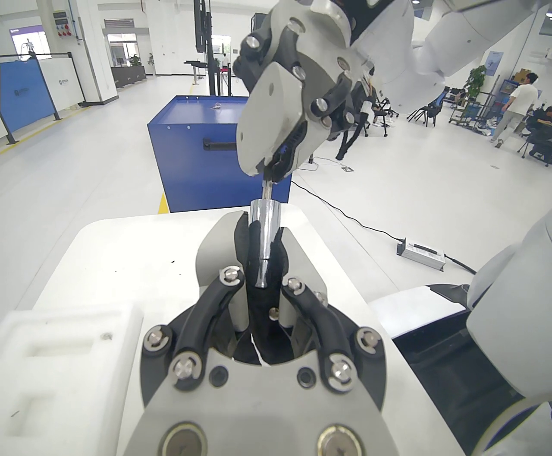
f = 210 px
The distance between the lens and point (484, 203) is 2.09 metres.
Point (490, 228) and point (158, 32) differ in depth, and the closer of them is point (490, 228).
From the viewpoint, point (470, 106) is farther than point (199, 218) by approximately 4.07 metres.
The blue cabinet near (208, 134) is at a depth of 0.55 metres.
